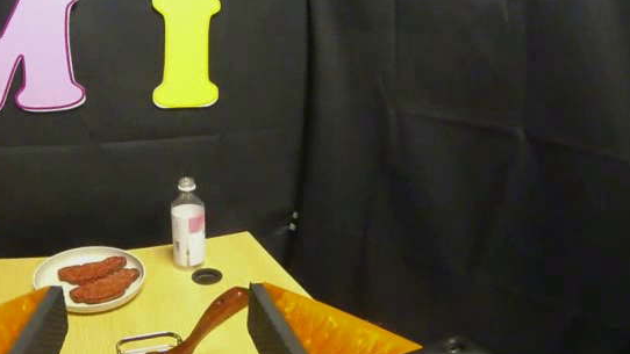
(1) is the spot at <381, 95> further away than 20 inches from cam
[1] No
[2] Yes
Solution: 2
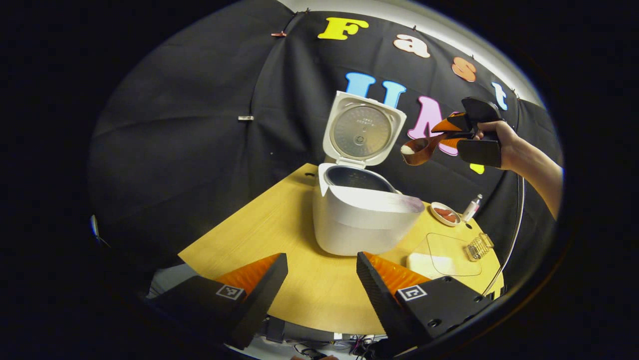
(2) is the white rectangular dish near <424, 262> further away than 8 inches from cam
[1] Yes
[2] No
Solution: 1
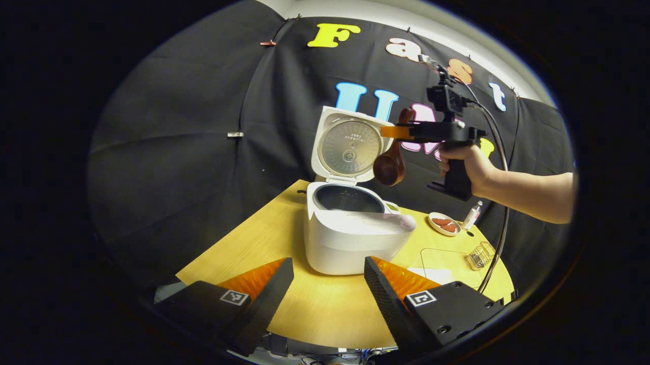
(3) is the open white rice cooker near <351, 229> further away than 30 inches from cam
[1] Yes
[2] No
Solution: 2
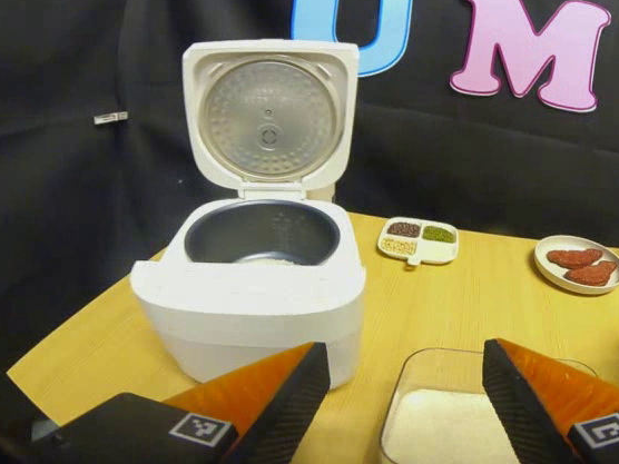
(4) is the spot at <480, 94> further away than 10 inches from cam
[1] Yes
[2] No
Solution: 1
